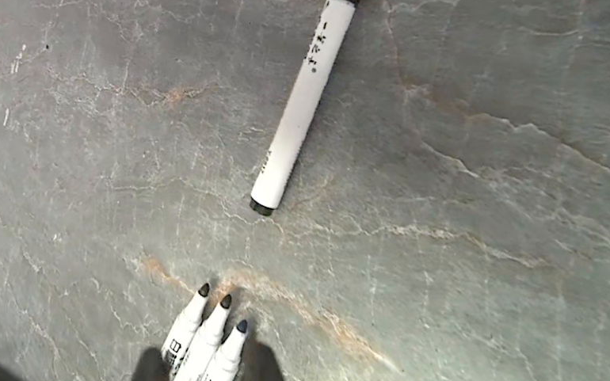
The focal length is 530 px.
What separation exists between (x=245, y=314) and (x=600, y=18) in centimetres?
19.5

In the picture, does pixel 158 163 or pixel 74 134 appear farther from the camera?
pixel 74 134

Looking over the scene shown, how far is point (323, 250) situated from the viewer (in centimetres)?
25.8

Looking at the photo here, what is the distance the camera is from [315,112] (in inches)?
10.27

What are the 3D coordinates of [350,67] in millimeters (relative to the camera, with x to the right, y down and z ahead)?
(20, -54, 250)

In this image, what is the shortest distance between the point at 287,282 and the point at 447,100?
0.11 meters

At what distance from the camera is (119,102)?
36.3cm

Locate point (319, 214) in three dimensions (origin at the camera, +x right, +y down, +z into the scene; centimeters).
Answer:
(0.5, 0.9, 26.0)

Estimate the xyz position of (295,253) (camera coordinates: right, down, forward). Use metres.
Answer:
(-0.006, 0.026, 0.268)

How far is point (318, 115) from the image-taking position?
259 mm

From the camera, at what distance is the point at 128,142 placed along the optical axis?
354 mm

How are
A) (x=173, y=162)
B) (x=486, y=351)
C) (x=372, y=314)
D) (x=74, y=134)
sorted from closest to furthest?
1. (x=486, y=351)
2. (x=372, y=314)
3. (x=173, y=162)
4. (x=74, y=134)

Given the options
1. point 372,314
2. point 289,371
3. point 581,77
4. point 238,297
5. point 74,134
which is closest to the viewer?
point 581,77

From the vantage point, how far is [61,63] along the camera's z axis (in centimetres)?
42.2

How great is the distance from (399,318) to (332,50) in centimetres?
10.8

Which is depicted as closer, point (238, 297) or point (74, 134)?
point (238, 297)

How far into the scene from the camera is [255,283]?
28.2 cm

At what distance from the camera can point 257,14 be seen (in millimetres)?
284

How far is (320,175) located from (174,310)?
0.12 metres

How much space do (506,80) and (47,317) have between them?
0.36 m

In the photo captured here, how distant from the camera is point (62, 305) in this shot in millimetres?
400

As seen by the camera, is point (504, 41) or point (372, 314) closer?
point (504, 41)

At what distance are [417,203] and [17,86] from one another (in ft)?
1.36
